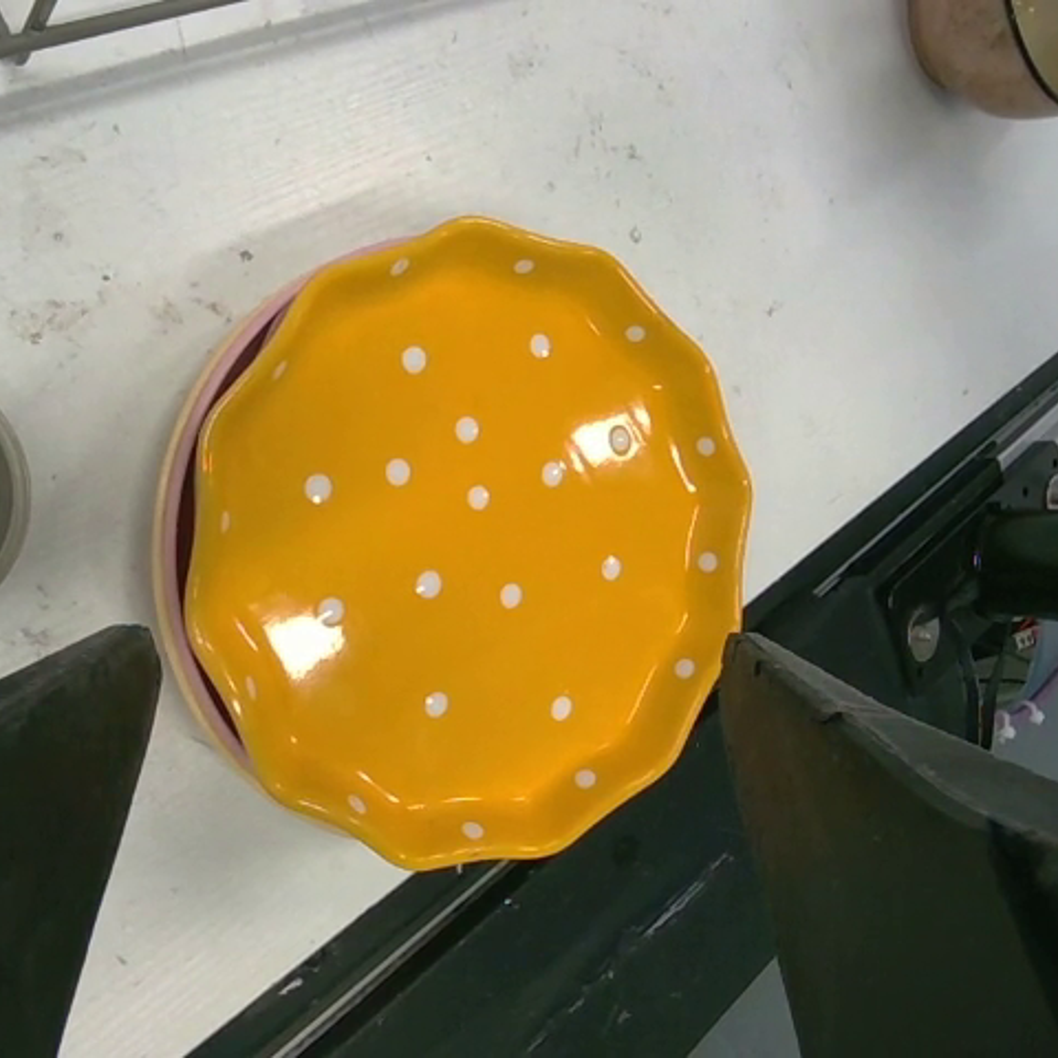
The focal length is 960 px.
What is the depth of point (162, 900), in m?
0.30
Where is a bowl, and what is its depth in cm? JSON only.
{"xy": [1021, 56], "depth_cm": 44.1}
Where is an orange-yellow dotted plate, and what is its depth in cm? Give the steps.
Location: (477, 497)
Edge pixels: (441, 865), (495, 224)
Size in pixels = √((495 − 441)² + (865 − 224)²) = 643 px
Actual size ≈ 19.2 cm
Depth = focal length × actual size / size in pixels = 960 × 19.2 / 643 = 28.7 cm
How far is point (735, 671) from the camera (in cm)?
13.9
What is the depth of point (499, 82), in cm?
35.9
